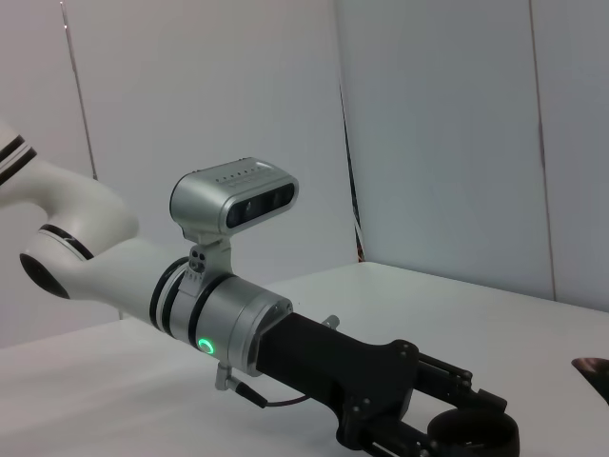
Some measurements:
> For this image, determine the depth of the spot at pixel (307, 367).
I'd say 34.8cm.
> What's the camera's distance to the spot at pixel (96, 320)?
Looks like 79.6cm.
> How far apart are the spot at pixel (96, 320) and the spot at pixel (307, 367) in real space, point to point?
Somewhere around 53.6cm.
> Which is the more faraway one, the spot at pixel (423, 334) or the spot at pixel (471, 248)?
The spot at pixel (471, 248) is the farther one.
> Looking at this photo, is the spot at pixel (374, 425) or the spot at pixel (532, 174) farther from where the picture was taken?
The spot at pixel (532, 174) is further away.
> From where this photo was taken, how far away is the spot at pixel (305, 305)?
About 77.0cm.
